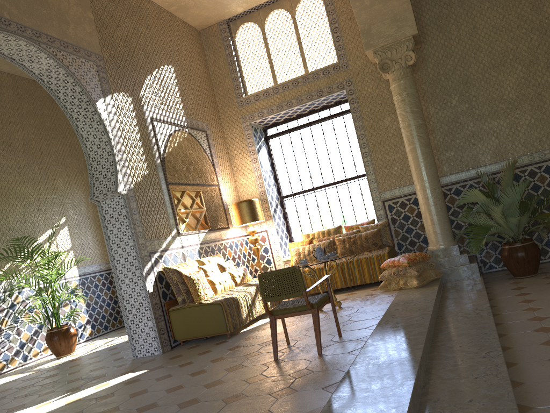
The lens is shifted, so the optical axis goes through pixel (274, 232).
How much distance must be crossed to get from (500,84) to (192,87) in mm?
7570

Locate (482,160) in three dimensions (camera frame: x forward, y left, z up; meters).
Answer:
(11.29, -4.93, 1.72)

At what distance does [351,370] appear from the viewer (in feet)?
17.3

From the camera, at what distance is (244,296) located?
31.7 ft

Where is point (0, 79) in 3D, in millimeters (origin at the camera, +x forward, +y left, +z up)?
(13231, 7628, 4273)

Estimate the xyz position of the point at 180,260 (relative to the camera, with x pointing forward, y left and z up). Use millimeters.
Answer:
(10253, 2032, -591)

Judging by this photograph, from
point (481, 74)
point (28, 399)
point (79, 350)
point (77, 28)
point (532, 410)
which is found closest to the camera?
point (532, 410)

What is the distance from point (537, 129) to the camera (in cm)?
1083

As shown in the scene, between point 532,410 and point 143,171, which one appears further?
point 143,171

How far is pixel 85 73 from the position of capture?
8.78 meters

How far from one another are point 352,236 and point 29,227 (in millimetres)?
8722

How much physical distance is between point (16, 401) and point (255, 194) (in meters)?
7.76

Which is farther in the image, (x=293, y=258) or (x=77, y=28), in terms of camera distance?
(x=293, y=258)

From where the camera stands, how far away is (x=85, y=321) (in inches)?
553

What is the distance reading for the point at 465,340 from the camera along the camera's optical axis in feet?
19.6

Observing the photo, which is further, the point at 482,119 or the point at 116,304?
the point at 116,304

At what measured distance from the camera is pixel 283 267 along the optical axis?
13.3 meters

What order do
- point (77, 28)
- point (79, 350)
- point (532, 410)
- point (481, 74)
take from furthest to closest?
point (79, 350)
point (481, 74)
point (77, 28)
point (532, 410)

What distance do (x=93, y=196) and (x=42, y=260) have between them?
486 cm

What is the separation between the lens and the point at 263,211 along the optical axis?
1342 centimetres

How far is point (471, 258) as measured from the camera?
36.6 feet

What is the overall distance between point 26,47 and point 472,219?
927cm

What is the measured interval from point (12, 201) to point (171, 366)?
7.87 meters
